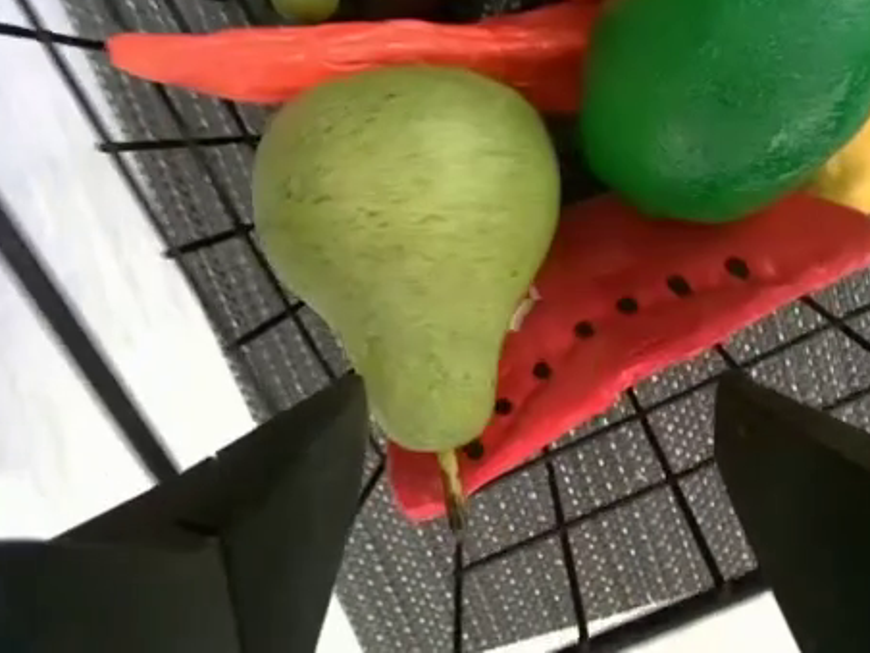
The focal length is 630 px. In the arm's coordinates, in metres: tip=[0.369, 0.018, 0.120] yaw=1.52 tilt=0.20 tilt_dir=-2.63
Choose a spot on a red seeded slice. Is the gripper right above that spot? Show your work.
Red seeded slice: at (655, 297)
Going straight down, the gripper lands at: (560, 338)
Error right in the picture ≈ 0.025 m
Error up in the picture ≈ 0.009 m
Picture right, in the arm's axes = (cos(yaw), sin(yaw)) = (cos(1.52), sin(1.52)) = (0.051, 0.999)
Picture up, in the arm's axes = (-sin(yaw), cos(yaw)) = (-0.999, 0.051)
Move = error right · picture right + error up · picture up = 0.025 · (0.051, 0.999) + 0.009 · (-0.999, 0.051) = (-0.008, 0.025) m
Goal = tip + move = (0.369, 0.018) + (-0.008, 0.025) = (0.361, 0.043) m
Distance to move = √((-0.008)² + 0.025²) = 0.026 m
Lined up (within 0.02 m)? 0.026 ≥ 0.02, so no
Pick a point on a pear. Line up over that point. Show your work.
Pear: at (407, 239)
Going straight down, the gripper lands at: (560, 338)
Error right in the picture ≈ -0.030 m
Error up in the picture ≈ 0.027 m
Picture right, in the arm's axes = (cos(yaw), sin(yaw)) = (cos(1.52), sin(1.52)) = (0.051, 0.999)
Picture up, in the arm's axes = (-sin(yaw), cos(yaw)) = (-0.999, 0.051)
Move = error right · picture right + error up · picture up = -0.030 · (0.051, 0.999) + 0.027 · (-0.999, 0.051) = (-0.029, -0.029) m
Goal = tip + move = (0.369, 0.018) + (-0.029, -0.029) = (0.340, -0.011) m
Distance to move = √((-0.029)² + (-0.029)²) = 0.041 m
Lined up before the move (within 0.02 m)? 0.041 ≥ 0.02, so no
